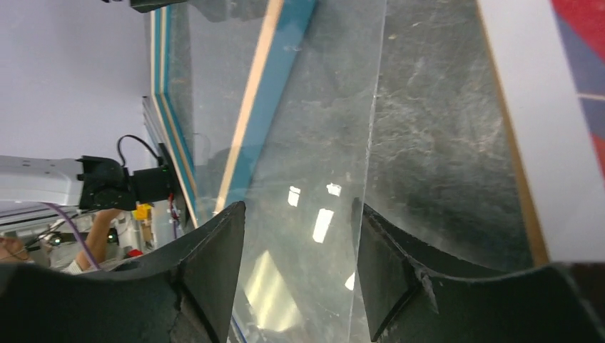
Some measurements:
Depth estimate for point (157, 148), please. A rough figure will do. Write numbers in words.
six hundred fifty-seven millimetres
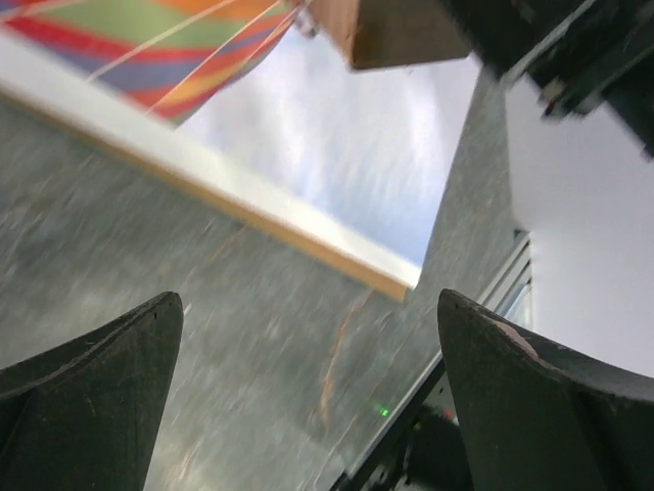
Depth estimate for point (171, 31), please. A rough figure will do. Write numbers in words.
one hundred seventy-eight millimetres
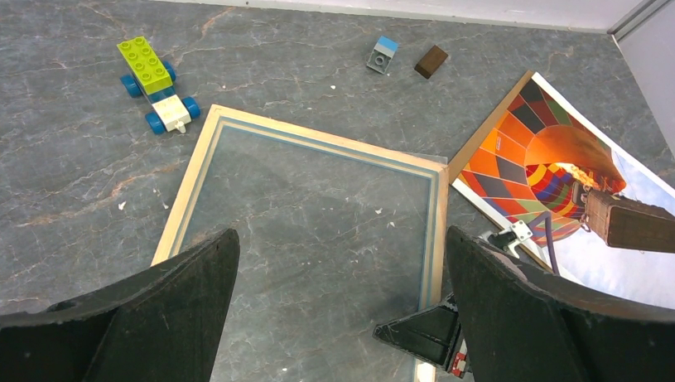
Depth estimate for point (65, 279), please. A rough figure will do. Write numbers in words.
three hundred eighty-three millimetres
